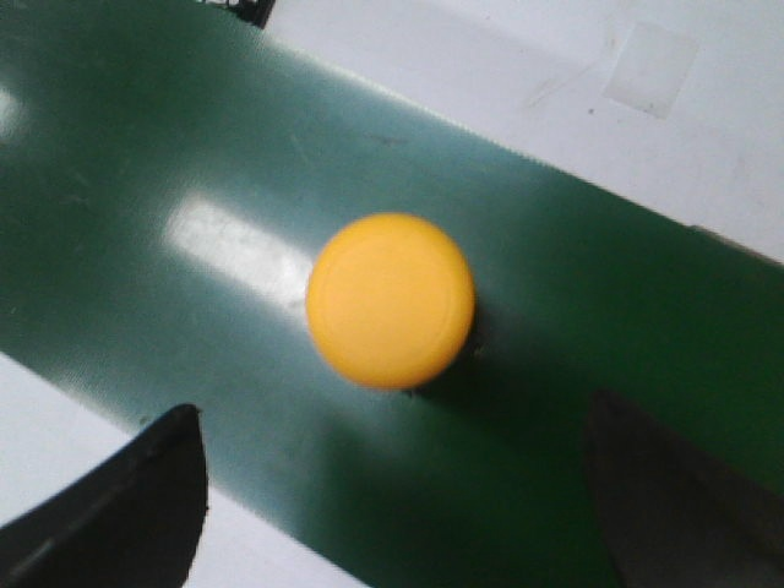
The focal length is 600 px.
At what distance from the camera does the yellow button seen at (x=390, y=288) appear?
A) 1cm B) 6cm C) 3cm D) 13cm
D) 13cm
Could a parallel gripper set to 1.6cm close around the yellow button seen at (x=390, y=288)?
A) No B) Yes
A) No
